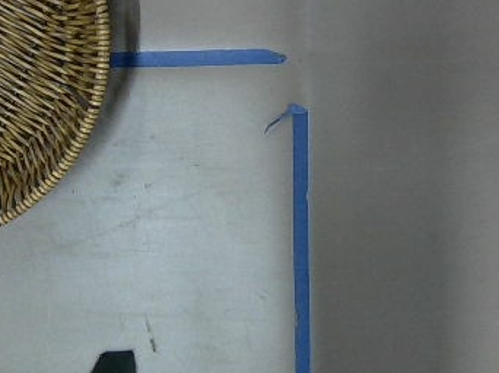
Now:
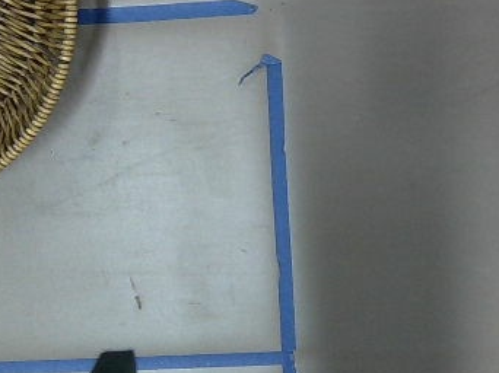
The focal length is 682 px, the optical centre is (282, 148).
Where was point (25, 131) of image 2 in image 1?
[51, 173]
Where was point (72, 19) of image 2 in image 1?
[104, 65]
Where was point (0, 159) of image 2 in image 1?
[24, 200]
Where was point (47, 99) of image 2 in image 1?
[75, 143]
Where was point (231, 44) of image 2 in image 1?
[258, 92]
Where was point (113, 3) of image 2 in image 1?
[142, 48]
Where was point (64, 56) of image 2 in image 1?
[95, 100]
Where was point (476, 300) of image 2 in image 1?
[491, 355]
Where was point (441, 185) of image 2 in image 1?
[461, 239]
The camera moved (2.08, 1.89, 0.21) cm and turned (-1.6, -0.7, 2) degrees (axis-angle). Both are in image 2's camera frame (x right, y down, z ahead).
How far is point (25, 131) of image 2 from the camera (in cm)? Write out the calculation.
Same point in image 1: (51, 173)
Lens distortion: small
Without the rotation = (51, 173) rotated by (1.6, 0.7, -2) degrees = (61, 162)
Parallax in x = 61 - 25 = 36 px
Pixels from centre = 61 - 282 = -221 px
Depth = (focal length * move right - pixels from centre * move ahead) / parallax = (682 * 2.08 - (-221) * 0.21) / 36 = (1418.56 - (-46.41)) / 36 = 1464.97 / 36 = 40.7 cm
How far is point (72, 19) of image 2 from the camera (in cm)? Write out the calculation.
Same point in image 1: (104, 65)
Lens distortion: small
Without the rotation = (104, 65) rotated by (1.6, 0.7, -2) degrees = (109, 52)
Parallax in x = 109 - 72 = 37 px
Pixels from centre = 109 - 282 = -173 px
Depth = (focal length * move right - pixels from centre * move ahead) / parallax = (682 * 2.08 - (-173) * 0.21) / 37 = (1418.56 - (-36.33)) / 37 = 1454.89 / 37 = 39.3 cm
